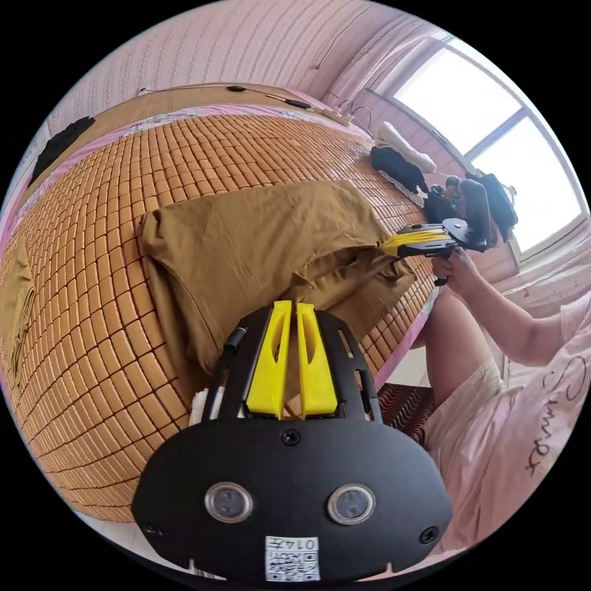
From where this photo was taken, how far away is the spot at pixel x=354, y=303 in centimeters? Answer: Roughly 26.9 cm.
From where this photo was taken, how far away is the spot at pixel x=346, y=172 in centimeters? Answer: Roughly 43.4 cm.
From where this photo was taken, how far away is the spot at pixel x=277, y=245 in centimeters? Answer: Roughly 25.1 cm.
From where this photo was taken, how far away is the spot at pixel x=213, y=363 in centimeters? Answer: Roughly 17.3 cm.
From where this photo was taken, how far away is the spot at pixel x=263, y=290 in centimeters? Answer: Roughly 22.1 cm.
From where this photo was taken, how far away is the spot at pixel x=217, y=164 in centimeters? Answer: Roughly 26.2 cm.
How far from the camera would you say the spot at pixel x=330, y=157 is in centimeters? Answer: Around 43.3 cm.
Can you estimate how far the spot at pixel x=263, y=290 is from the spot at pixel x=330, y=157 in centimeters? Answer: Close to 51.2 cm.
